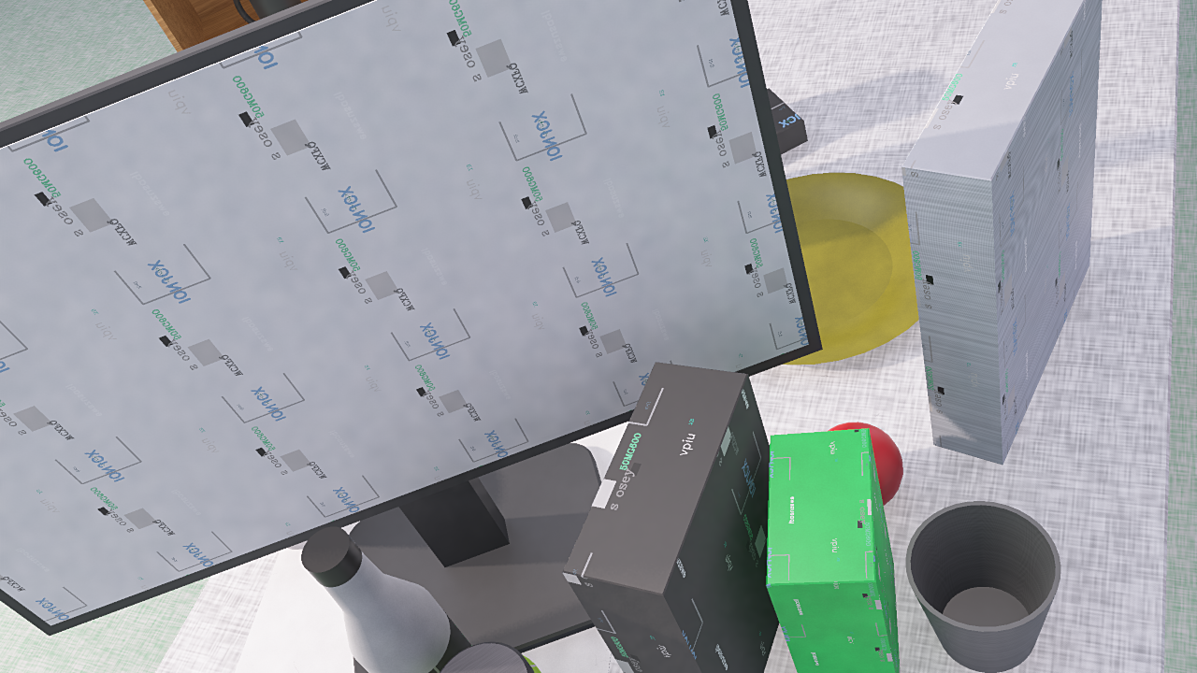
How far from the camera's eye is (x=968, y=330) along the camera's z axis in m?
0.72

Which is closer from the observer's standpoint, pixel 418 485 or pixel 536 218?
pixel 536 218

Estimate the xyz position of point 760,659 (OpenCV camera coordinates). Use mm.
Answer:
(109, 217, 750)

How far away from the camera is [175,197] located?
58.8 cm

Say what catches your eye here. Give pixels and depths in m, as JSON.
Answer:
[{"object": "monitor", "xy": [376, 293], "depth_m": 0.662}, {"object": "bottle", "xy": [382, 609], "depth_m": 0.667}]

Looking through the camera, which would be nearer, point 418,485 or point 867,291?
point 418,485

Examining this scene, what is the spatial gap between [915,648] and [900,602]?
0.04 meters

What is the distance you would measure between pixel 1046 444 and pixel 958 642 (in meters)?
0.20

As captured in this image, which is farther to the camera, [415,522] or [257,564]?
[257,564]

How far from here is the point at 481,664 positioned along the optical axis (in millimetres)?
677

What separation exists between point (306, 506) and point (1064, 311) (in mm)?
590

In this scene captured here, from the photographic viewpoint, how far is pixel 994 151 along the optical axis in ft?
2.06

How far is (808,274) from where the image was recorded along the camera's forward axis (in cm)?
98.5

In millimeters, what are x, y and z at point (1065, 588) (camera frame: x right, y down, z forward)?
(310, 167, 740)

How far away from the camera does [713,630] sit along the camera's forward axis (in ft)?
2.16

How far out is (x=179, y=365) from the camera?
2.189 feet

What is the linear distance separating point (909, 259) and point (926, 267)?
0.883ft

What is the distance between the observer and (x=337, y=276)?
0.65 m
